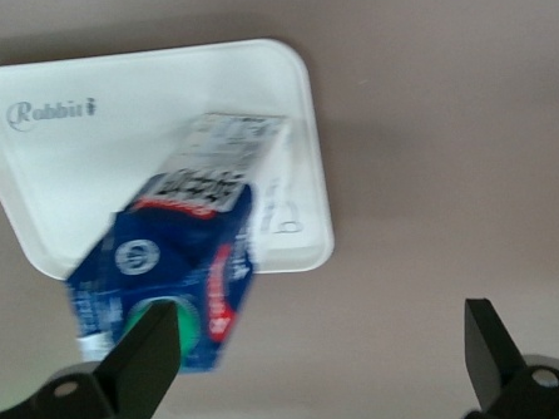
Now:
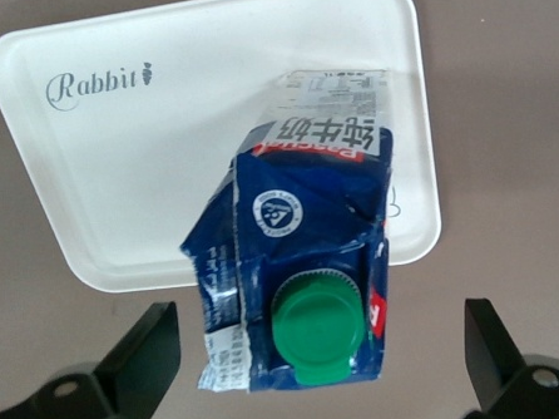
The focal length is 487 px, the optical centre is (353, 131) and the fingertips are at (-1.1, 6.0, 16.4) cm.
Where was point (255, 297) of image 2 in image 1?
[112, 316]
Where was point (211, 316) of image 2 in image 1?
[86, 326]
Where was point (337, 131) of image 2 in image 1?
[207, 187]
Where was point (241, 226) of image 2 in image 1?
[107, 267]
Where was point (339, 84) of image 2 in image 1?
[238, 131]
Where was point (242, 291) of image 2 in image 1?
[104, 312]
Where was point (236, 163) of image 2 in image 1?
[116, 218]
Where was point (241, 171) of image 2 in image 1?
[116, 225]
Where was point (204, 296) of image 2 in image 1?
[82, 313]
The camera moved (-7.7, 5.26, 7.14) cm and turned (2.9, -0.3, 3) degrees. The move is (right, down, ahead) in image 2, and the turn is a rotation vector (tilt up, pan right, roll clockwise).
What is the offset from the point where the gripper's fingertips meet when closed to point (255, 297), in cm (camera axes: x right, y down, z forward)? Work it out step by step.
In image 1: (112, 316)
Lens distortion: small
With the camera's turn undone = (112, 316) rotated by (-2.9, 0.3, -3) degrees = (121, 357)
Shift in x = 121 - 255 = -134 px
Pixels from centre = 121 - 353 = -232 px
Depth = (focal length × move right - pixels from centre × move ahead) / shift = (487 × (-7.7) - (-232) × 7.14) / (-134) = (-3749.9 - (-1656.48)) / (-134) = -2093.42 / (-134) = 15.6 cm
Right of the camera = (x - centre x) × depth / focal length = (255 - 353) × 15.6 / 487 = -3.1 cm
Down from the camera = (y - centre y) × depth / focal length = (297 - 131) × 15.6 / 487 = 5.3 cm
Offset = (right, down, depth) - fingertips = (-3.1, 5.3, 15.6) - (-1.1, 6.0, 16.4) = (-2.0, -0.7, -0.8) cm
Between the fingers? maybe
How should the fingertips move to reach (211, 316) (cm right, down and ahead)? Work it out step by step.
In image 1: (86, 326)
Lens distortion: small
With the camera's turn undone = (86, 326) rotated by (-2.9, 0.3, -3) degrees = (95, 369)
Shift in x = 95 - 211 = -116 px
Pixels from centre = 95 - 353 = -258 px
Depth = (focal length × move right - pixels from centre × move ahead) / shift = (487 × (-7.7) - (-258) × 7.14) / (-116) = (-3749.9 - (-1842.12)) / (-116) = -1907.78 / (-116) = 16.4 cm
Right of the camera = (x - centre x) × depth / focal length = (211 - 353) × 16.4 / 487 = -4.8 cm
Down from the camera = (y - centre y) × depth / focal length = (316 - 131) × 16.4 / 487 = 6.2 cm
Offset = (right, down, depth) - fingertips = (-4.8, 6.2, 16.4) - (-1.1, 6.0, 16.4) = (-3.7, 0.2, 0.0) cm
Between the fingers? maybe
